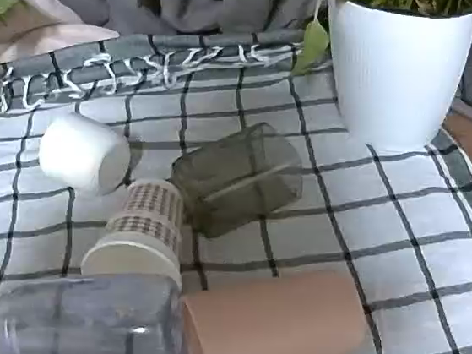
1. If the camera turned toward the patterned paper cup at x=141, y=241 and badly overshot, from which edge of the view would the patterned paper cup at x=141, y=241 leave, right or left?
right
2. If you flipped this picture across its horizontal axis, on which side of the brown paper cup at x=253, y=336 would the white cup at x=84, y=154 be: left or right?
left
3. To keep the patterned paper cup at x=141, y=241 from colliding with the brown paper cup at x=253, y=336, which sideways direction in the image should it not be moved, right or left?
right
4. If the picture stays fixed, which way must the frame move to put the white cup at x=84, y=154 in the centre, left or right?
left
